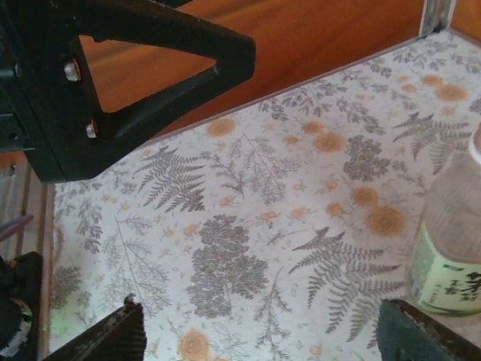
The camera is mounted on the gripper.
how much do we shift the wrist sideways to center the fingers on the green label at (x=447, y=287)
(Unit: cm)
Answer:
right by 13 centimetres
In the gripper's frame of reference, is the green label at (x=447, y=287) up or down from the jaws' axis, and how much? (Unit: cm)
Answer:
down by 9 centimetres
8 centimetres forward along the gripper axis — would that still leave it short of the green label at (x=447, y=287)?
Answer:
yes
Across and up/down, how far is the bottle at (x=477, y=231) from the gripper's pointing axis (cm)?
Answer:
right by 13 centimetres, down by 3 centimetres
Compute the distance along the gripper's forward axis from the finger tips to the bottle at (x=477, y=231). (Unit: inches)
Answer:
around 4 inches
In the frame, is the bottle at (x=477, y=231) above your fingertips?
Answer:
yes
